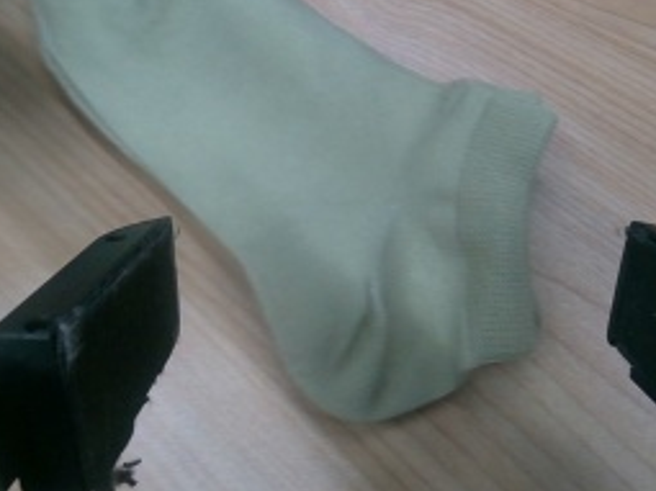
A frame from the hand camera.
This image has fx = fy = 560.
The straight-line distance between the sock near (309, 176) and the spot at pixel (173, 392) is 7.2 cm.
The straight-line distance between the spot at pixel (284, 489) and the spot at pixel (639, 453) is 9.0 cm.
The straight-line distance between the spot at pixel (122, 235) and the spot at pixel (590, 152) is 13.4 cm.
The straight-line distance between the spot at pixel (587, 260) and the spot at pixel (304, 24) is 11.2 cm.
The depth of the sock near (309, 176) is 16.4 cm.
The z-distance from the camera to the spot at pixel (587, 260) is 15.3 cm.
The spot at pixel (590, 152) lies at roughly 16.1 cm from the camera.
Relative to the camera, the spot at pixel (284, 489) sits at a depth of 14.7 cm.
